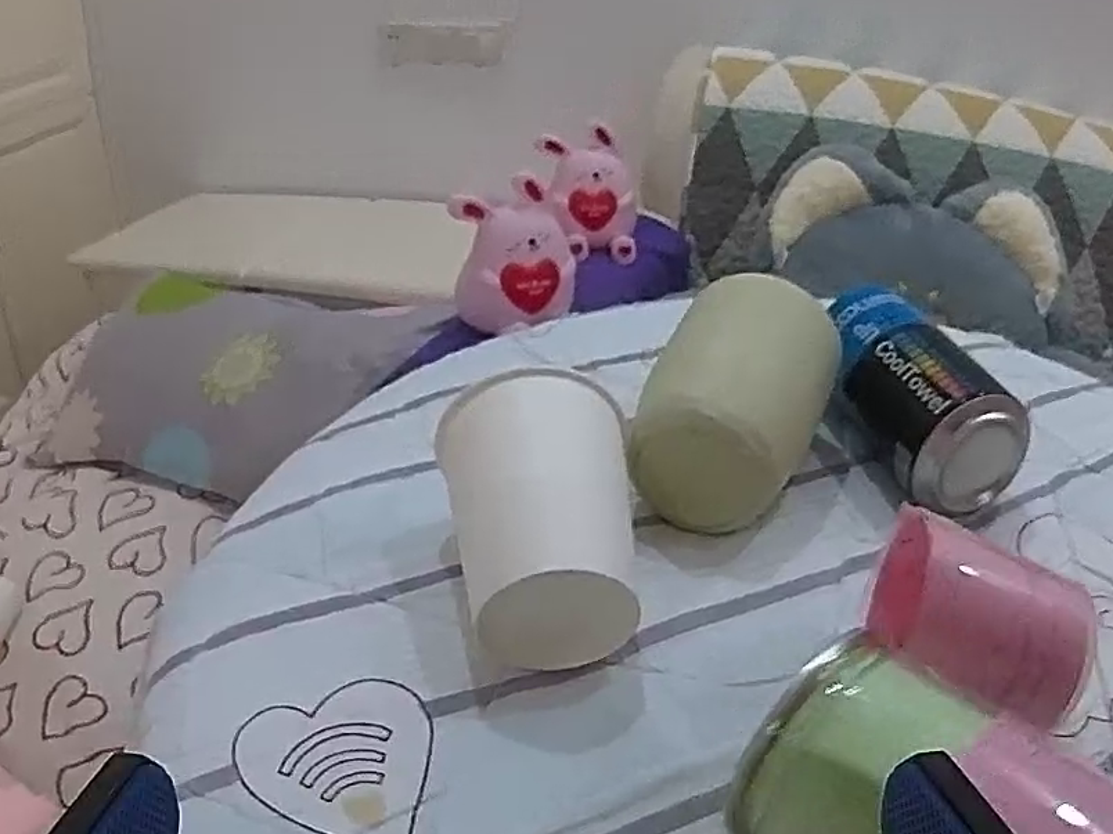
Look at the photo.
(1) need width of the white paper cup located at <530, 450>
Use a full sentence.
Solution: The true width of the white paper cup located at <530, 450> is 5.8cm.
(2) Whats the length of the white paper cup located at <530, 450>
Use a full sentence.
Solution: The estimate for the length of the white paper cup located at <530, 450> is 10.4cm.
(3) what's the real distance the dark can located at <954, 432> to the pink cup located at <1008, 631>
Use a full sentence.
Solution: The vector from the dark can located at <954, 432> to the pink cup located at <1008, 631> has a length of 13.0cm.
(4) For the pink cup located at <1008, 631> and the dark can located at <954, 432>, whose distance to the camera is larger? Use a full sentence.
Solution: From the camera's viewpoint, the farther of the pink cup located at <1008, 631> and the dark can located at <954, 432> is the dark can.
